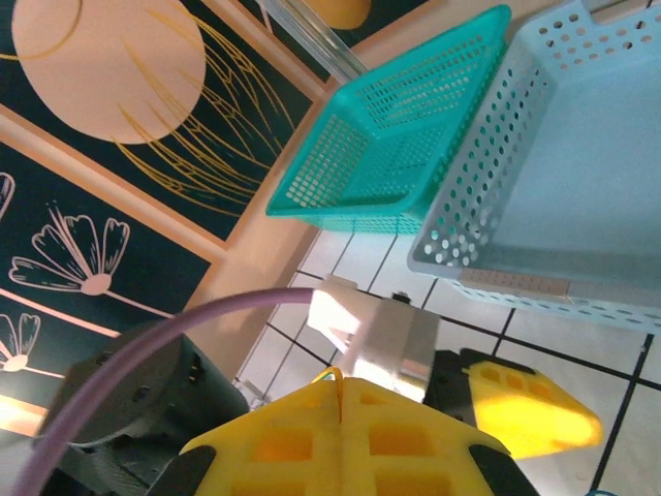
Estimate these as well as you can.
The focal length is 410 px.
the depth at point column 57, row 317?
approximately 59.6 cm

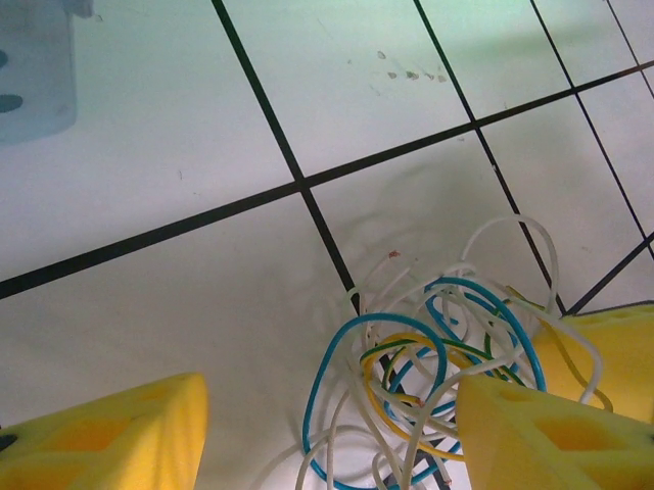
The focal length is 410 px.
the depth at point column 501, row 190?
approximately 18.7 cm

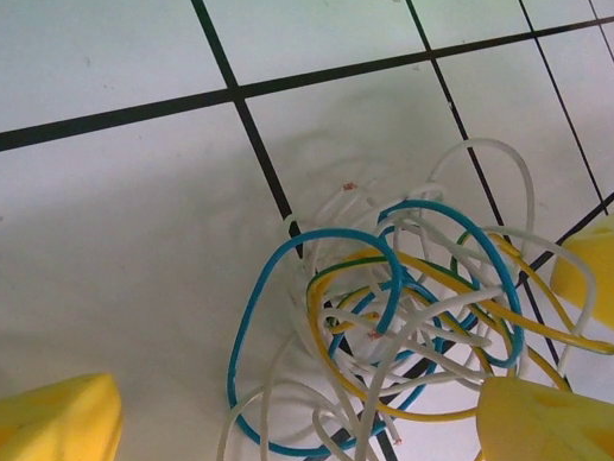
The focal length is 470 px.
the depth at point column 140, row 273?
approximately 10.8 cm

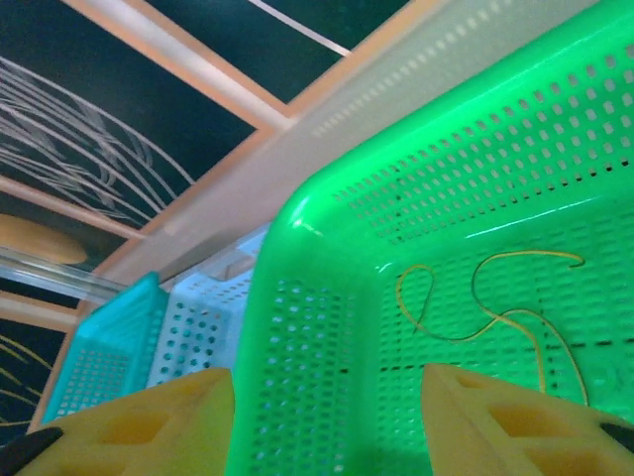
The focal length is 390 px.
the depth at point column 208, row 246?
approximately 58.8 cm

